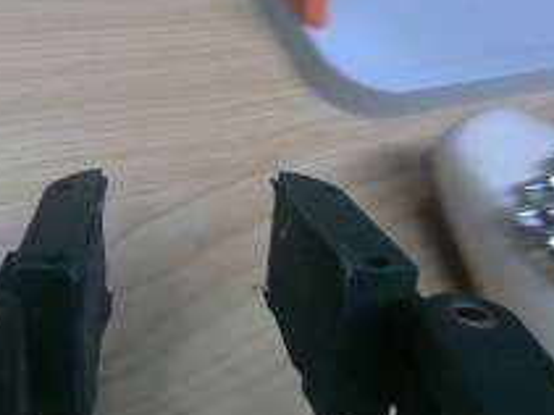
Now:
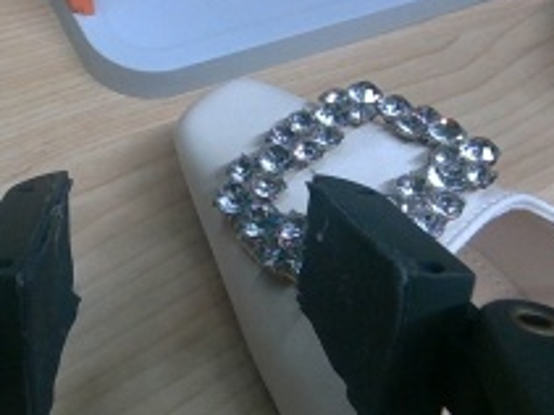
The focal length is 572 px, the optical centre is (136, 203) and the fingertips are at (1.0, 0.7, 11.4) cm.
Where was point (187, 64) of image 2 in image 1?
[417, 88]
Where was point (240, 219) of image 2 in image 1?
[546, 235]
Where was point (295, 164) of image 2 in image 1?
out of view
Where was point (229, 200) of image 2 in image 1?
[532, 218]
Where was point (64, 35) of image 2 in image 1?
[281, 46]
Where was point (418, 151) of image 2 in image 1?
out of view
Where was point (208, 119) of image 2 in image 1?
[478, 140]
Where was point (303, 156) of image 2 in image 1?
out of view
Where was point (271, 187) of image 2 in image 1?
out of view
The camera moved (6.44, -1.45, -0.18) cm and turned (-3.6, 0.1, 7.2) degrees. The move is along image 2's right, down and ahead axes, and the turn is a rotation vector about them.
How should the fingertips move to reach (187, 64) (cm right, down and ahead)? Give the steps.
Same point in image 1: (417, 88)
Lens distortion: small
With the camera's turn undone = (417, 88) rotated by (3.6, -0.1, -7.2) degrees = (401, 15)
Disparity in x = 401 − 187 = 214 px
Pixels from centre = 401 − 136 = 265 px
Depth = (focal length × move right − pixels from centre × move ahead) / disparity = (572 × 6.44 − 265 × (-0.18)) / 214 = (3683.68 − (-47.7)) / 214 = 3731.38 / 214 = 17.4 cm
Right of the camera = (x − centre x) × depth / focal length = (187 − 136) × 17.4 / 572 = 1.6 cm
Down from the camera = (y − centre y) × depth / focal length = (64 − 203) × 17.4 / 572 = -4.2 cm
From the fingertips = (right, down, depth) − fingertips = (1.6, -4.2, 17.4) − (1.0, 0.7, 11.4) = (0.6, -4.9, 6.0) cm
Would closing now pinch that exact spot? no
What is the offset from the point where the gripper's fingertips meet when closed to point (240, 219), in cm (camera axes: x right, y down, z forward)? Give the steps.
Same point in image 1: (546, 235)
Lens distortion: small
With the camera's turn undone = (546, 235) rotated by (3.6, -0.1, -7.2) degrees = (544, 148)
Disparity in x = 544 − 240 = 304 px
Pixels from centre = 544 − 136 = 408 px
Depth = (focal length × move right − pixels from centre × move ahead) / disparity = (572 × 6.44 − 408 × (-0.18)) / 304 = (3683.68 − (-73.44)) / 304 = 3757.12 / 304 = 12.4 cm
Right of the camera = (x − centre x) × depth / focal length = (240 − 136) × 12.4 / 572 = 2.3 cm
Down from the camera = (y − centre y) × depth / focal length = (219 − 203) × 12.4 / 572 = 0.3 cm
From the fingertips = (right, down, depth) − fingertips = (2.3, 0.3, 12.4) − (1.0, 0.7, 11.4) = (1.3, -0.4, 1.0) cm
Would closing now pinch that exact spot? maybe
